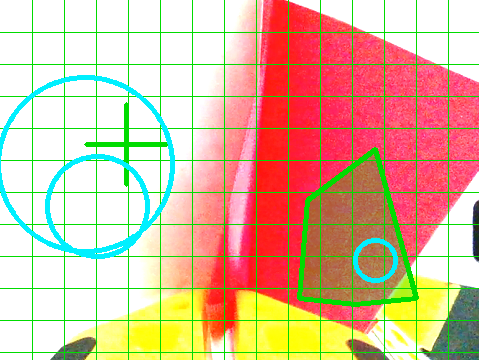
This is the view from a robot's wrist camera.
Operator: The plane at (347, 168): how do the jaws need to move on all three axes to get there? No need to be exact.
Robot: 39 mm right; 33 mm up; 25 mm forward.
